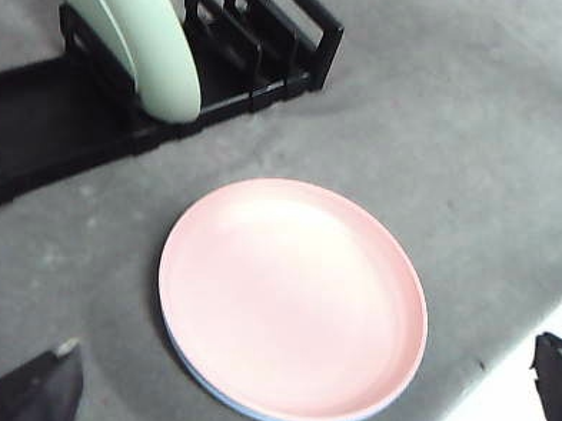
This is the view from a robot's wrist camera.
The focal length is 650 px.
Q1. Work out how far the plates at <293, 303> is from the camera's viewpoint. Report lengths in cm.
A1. around 48.8 cm

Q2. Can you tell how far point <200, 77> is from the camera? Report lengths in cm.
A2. around 61.0 cm

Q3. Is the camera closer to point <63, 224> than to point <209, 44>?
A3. yes

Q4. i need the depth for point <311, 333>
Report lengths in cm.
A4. around 47.6 cm

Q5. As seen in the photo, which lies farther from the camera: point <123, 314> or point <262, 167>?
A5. point <262, 167>

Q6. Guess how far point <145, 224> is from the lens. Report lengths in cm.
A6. around 51.2 cm

